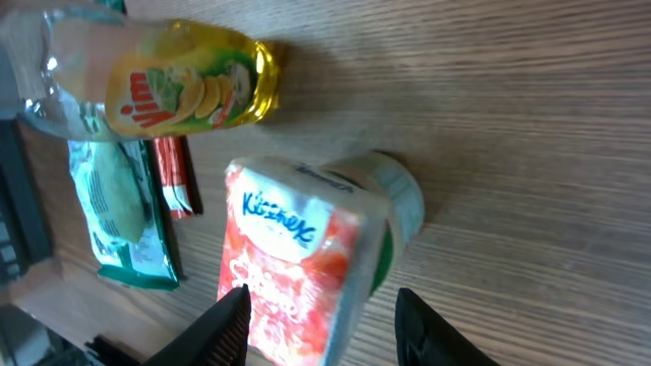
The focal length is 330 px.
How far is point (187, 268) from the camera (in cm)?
33.8
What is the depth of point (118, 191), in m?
0.31
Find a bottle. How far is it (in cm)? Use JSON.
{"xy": [112, 77], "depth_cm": 13.8}
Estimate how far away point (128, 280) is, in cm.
37.7
